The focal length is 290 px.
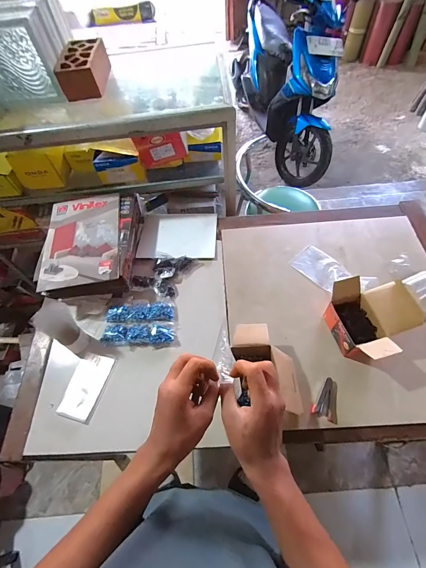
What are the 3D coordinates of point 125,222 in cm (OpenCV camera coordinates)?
(-26.5, -18.5, 88.6)

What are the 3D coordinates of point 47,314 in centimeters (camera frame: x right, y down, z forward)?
(-38.8, 7.1, 68.8)

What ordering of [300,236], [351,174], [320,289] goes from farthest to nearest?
[351,174]
[300,236]
[320,289]

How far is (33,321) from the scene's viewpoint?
0.67m

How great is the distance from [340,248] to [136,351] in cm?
68.7

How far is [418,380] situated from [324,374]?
0.22 m

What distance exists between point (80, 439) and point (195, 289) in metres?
0.46

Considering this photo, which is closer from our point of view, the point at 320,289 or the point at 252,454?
the point at 252,454

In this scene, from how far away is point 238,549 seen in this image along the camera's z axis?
0.34 metres

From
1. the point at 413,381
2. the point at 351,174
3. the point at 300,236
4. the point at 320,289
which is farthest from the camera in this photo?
the point at 351,174

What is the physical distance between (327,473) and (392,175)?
89.40 inches

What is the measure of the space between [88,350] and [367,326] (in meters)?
0.71

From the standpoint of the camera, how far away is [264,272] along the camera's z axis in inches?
35.06

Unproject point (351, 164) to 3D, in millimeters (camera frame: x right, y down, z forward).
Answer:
(1160, -1006, 2471)

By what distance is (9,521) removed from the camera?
48.49 inches

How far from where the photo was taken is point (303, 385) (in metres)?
0.70

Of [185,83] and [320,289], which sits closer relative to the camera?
[320,289]

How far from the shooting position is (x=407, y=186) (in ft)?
6.80

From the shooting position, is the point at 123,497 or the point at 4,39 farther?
the point at 4,39

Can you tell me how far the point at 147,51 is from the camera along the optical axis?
1858 mm

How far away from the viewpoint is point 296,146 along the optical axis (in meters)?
2.31

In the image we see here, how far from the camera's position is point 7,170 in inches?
37.62

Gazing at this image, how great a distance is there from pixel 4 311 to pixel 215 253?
1216 mm
